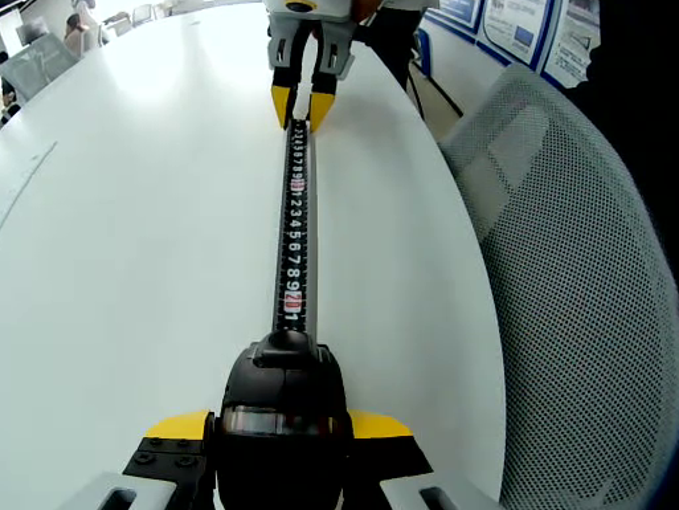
[request] how far away is the tape at pixel 281,451 from the camera in this shot
Options: 10 inches | 5 inches | 3 inches | 20 inches
[reply] 3 inches
[request] Looking at this photo, is pixel 261,436 farther from the camera than pixel 498,388?
Options: Yes | No
[reply] No
[request] Quick check: how far is the tape at pixel 281,451 from pixel 507,274?
Options: 10 inches | 21 inches
[reply] 10 inches
[request] which one is more distant pixel 442,149 or pixel 490,249
Options: pixel 490,249 | pixel 442,149
[reply] pixel 442,149
